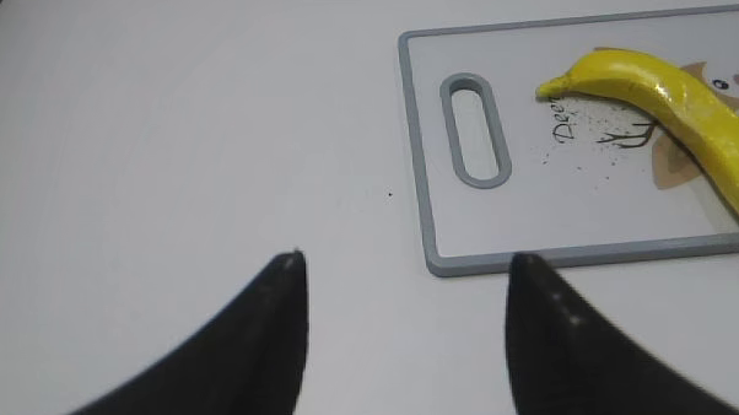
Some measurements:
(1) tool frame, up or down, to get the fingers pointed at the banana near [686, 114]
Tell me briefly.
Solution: Move down.
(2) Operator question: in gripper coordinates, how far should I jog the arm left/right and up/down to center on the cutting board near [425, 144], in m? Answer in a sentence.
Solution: Move the gripper 0.017 m to the right and 0.085 m down.
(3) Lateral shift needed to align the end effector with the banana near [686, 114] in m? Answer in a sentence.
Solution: The lateral offset of the banana near [686, 114] from the gripper fingertips is 0.191 m to the right.
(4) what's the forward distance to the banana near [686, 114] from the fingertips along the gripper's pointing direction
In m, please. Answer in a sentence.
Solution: Along where the gripper points, the separation between its tips and the banana near [686, 114] is 0.287 m.
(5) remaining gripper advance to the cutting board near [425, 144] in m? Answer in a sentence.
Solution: In the pointing direction, the distance still to close between the jaws and the cutting board near [425, 144] is 0.308 m.
